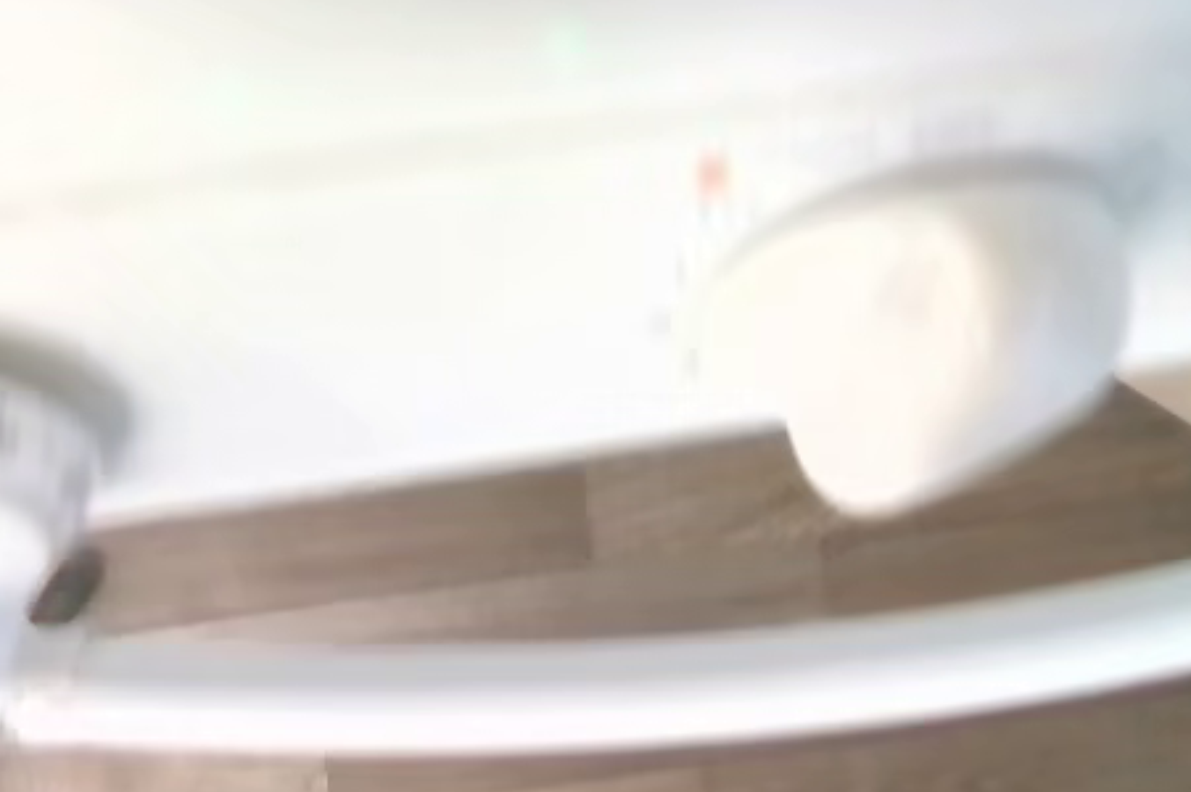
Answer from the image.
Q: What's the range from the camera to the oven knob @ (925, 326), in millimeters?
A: The oven knob @ (925, 326) sits about 174 millimeters away.
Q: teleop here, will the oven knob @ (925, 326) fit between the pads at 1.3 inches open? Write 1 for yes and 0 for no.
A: 0
